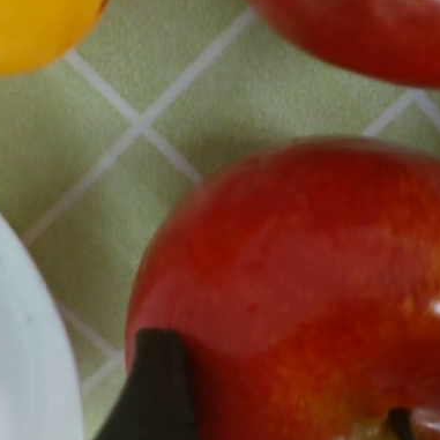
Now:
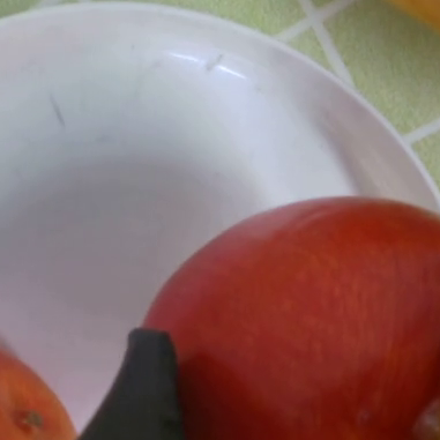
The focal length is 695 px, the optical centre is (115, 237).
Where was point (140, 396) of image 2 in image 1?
on the gripper
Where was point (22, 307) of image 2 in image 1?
out of view
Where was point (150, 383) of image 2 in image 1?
on the gripper
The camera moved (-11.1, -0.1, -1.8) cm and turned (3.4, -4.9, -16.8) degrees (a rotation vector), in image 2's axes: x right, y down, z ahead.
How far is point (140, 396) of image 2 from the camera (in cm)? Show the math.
Match in image 1: it moves with the camera, so can't triangulate
Depth: about 8.8 cm
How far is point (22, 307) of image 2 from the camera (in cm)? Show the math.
Match in image 1: out of view, so can't triangulate
Depth: about 21.8 cm
